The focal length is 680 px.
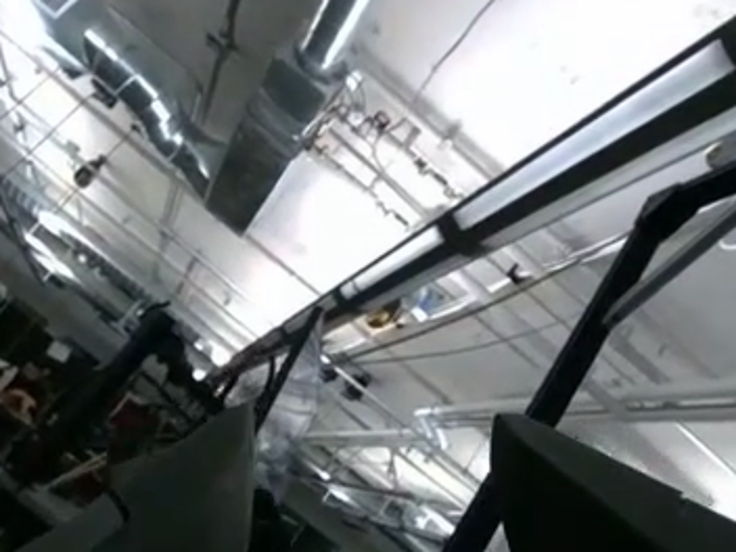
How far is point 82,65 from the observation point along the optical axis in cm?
374.4

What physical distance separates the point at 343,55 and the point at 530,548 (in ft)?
9.424

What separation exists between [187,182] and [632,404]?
109.22 inches

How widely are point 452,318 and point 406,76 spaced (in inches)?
60.56

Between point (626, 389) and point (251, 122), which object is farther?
point (626, 389)

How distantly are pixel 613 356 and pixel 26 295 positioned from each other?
3892mm

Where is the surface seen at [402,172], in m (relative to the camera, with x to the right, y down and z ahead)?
(0.156, -0.494, 3.327)

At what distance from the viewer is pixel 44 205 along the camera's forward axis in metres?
4.897

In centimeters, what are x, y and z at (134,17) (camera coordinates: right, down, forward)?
(-129.6, -142.7, 373.5)

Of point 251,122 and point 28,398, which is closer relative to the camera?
point 251,122

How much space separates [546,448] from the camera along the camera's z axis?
0.296 feet

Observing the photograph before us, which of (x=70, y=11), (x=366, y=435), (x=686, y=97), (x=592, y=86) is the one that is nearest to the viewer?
(x=686, y=97)

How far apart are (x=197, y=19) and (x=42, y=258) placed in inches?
94.38

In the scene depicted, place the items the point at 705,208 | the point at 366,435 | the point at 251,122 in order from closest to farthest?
the point at 705,208 < the point at 251,122 < the point at 366,435

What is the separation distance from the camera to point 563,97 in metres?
2.640

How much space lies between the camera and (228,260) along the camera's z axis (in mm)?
4854

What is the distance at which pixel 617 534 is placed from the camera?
0.233ft

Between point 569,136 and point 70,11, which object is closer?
point 569,136

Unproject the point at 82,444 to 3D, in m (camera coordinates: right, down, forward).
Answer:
(-0.528, 0.310, 1.193)

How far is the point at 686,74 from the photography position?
155.6 centimetres

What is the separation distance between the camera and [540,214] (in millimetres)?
2107

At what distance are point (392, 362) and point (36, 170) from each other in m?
2.970

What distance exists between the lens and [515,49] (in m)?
2.629
